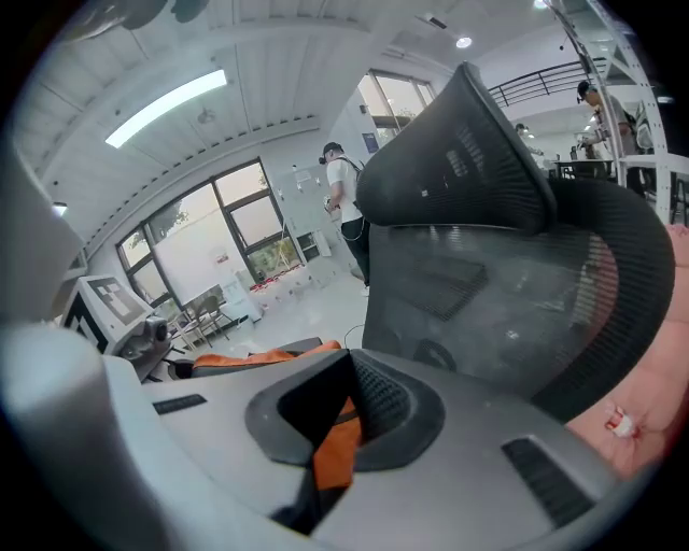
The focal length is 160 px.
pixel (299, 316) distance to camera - 84.9 in.
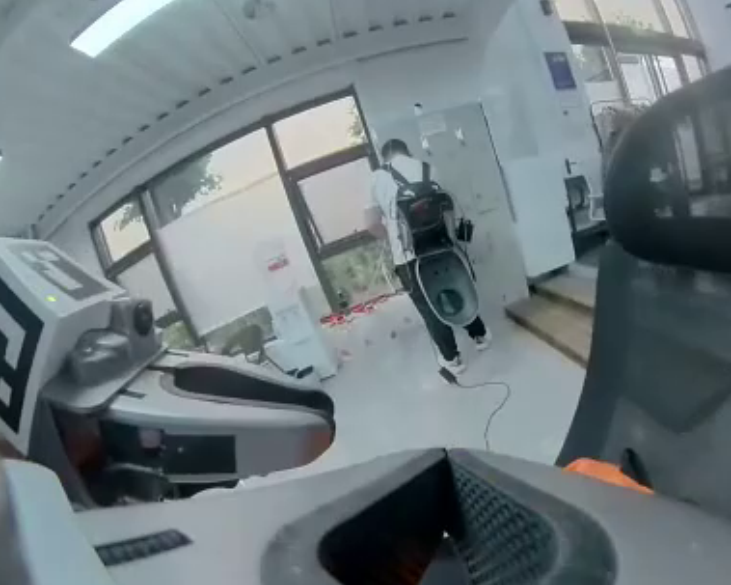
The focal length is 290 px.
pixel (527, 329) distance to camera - 79.1 in.
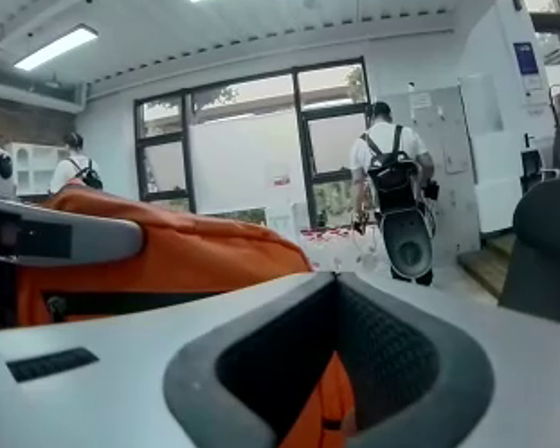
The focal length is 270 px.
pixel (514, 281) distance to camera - 23.3 in.
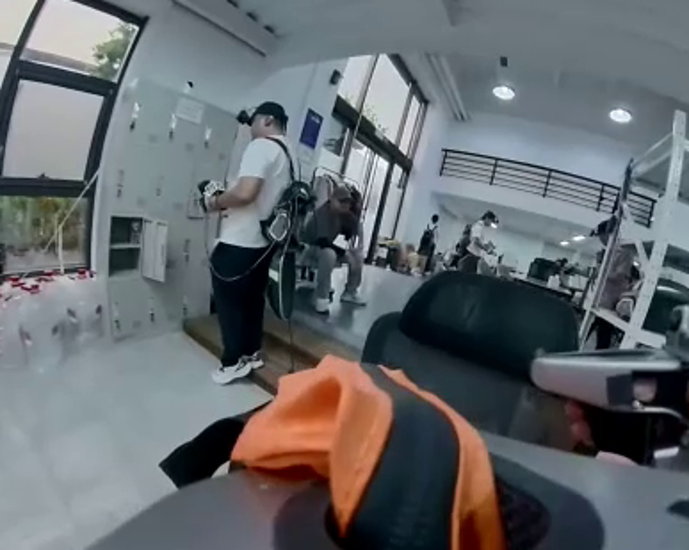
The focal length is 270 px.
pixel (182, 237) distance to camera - 86.4 in.
